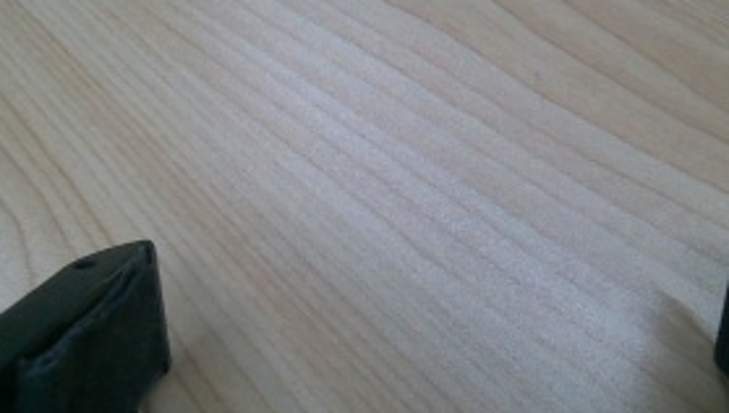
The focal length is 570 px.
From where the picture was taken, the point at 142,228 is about 108 mm away.
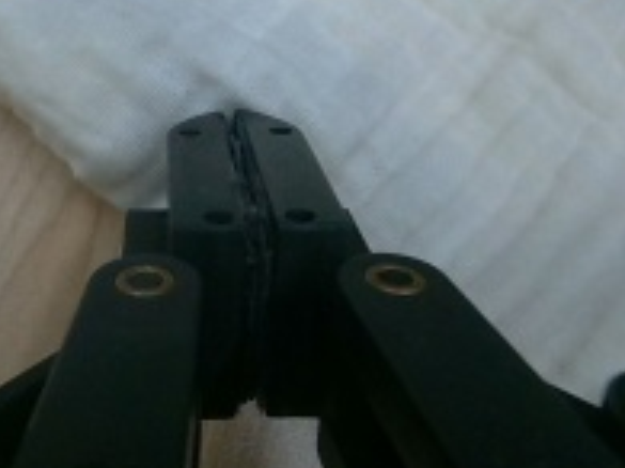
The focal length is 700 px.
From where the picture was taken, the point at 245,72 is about 102 mm away.
